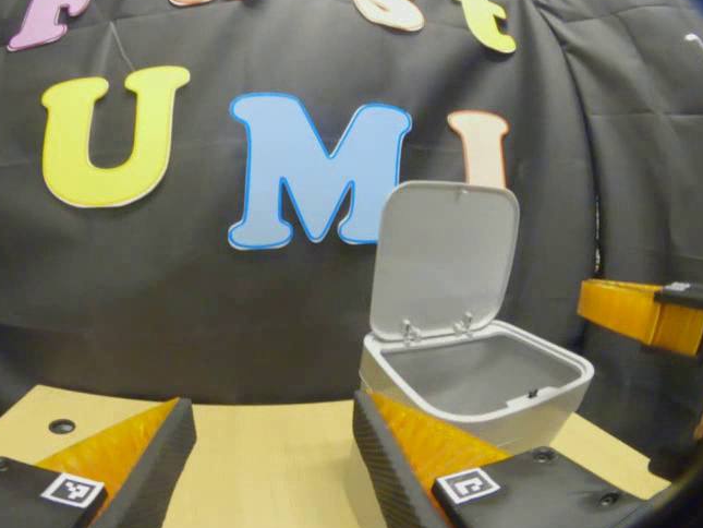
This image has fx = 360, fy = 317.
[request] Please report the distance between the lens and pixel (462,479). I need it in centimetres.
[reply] 7.6 centimetres
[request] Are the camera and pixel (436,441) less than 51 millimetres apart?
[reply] no
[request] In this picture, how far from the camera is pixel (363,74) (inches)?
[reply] 26.2 inches
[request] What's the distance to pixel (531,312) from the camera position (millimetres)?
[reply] 789 millimetres
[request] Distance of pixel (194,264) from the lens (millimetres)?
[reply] 606 millimetres
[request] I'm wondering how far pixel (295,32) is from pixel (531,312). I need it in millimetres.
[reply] 920 millimetres
